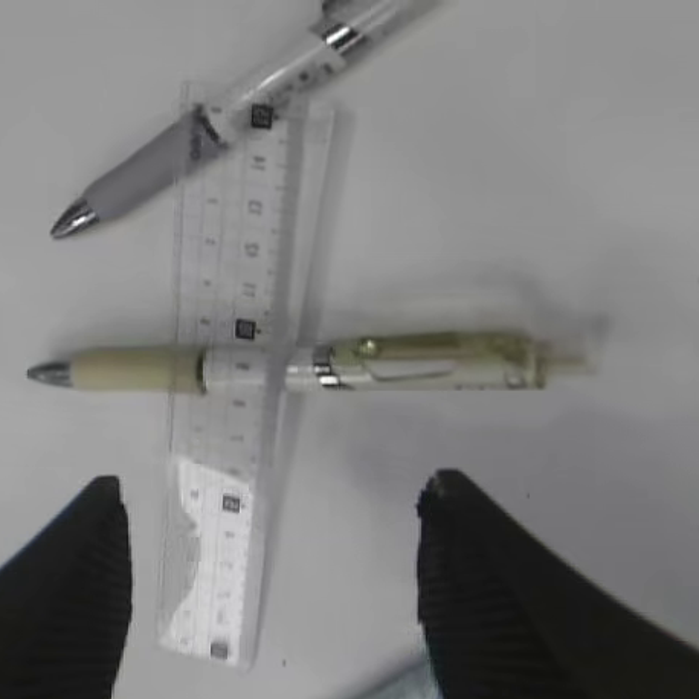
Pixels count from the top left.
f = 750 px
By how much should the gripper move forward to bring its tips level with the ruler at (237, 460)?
7.6 centimetres.
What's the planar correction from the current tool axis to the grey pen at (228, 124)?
Left 0.8 centimetres, then up 4.4 centimetres.
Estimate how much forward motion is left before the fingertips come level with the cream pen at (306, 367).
7.6 centimetres.
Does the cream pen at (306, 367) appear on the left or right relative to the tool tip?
Right.
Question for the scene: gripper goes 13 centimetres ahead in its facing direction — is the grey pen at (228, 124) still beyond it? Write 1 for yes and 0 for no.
0
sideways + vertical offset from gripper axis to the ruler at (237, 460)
Left 0.7 centimetres, then down 4.4 centimetres.
